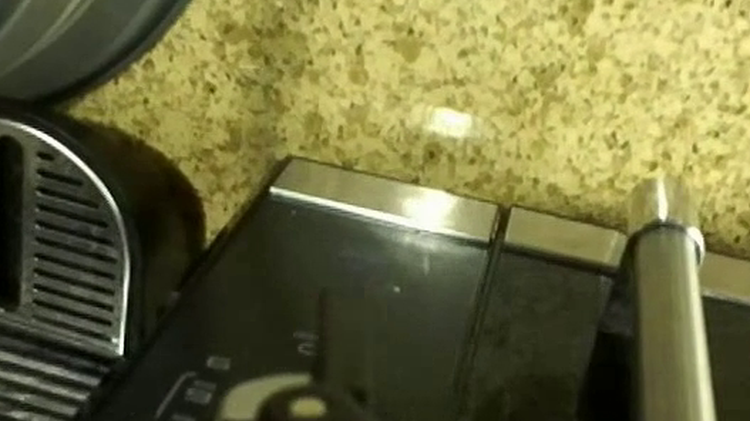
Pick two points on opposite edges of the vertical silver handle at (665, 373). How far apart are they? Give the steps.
Real span ≈ 1.5 cm
Edges: (636, 376), (709, 369)
Span in the image = √((709 - 636)² + (376 - 369)²) = 73 px
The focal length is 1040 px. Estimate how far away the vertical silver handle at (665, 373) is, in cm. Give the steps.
Depth = focal length · real span / span in the image = 1040 · 1.5 / 73 = 21.4 cm
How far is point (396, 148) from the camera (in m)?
0.368
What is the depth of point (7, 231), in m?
0.347
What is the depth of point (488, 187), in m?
0.368
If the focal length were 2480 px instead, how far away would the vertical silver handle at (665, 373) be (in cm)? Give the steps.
Depth = focal length · real span / span in the image = 2480 · 1.5 / 73 = 51.0 cm
